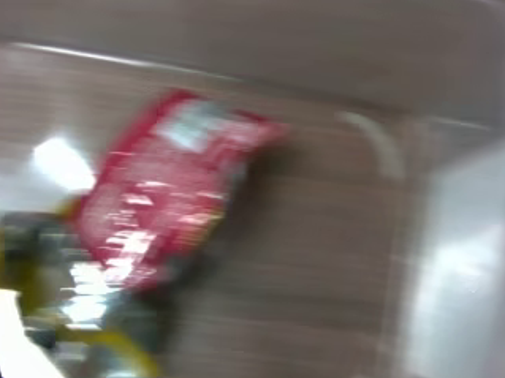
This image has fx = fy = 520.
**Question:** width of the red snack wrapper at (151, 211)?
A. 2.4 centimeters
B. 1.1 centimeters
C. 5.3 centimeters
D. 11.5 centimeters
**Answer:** C

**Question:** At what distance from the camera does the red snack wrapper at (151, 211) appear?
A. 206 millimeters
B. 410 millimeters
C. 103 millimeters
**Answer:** A

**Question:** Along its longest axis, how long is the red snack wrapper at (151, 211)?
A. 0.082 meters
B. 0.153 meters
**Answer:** A

